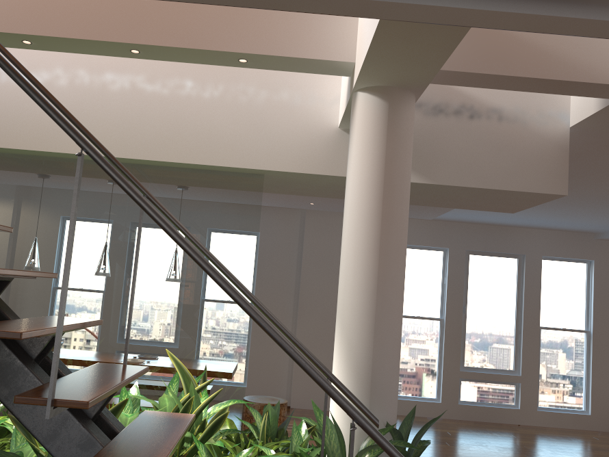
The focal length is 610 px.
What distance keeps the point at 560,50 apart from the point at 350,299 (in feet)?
5.50

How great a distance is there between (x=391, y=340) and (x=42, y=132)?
2.49 m

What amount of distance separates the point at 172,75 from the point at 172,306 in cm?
146

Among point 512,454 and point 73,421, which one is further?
point 512,454

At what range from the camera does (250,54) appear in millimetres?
3085

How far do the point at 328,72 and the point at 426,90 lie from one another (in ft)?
2.96

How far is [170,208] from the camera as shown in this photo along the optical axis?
12.7 feet

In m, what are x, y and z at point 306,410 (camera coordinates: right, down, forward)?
(0.02, 2.41, 8.04)

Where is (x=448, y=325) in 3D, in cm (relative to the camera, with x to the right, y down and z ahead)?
(200, 135, 849)

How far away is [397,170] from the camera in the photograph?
3.00 meters

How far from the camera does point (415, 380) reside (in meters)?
8.47

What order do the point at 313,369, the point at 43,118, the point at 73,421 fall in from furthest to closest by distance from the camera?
the point at 43,118
the point at 73,421
the point at 313,369

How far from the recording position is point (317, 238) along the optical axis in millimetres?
8403

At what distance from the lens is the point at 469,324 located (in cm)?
858

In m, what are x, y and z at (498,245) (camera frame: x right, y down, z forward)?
(2.73, 0.25, 8.65)

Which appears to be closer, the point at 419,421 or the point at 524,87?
the point at 524,87

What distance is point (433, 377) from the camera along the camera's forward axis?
27.8ft

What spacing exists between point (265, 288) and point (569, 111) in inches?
207

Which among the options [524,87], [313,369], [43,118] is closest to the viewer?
[313,369]

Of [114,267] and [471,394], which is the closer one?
[114,267]

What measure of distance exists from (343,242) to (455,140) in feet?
4.17

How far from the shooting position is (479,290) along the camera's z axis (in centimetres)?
864

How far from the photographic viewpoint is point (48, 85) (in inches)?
149
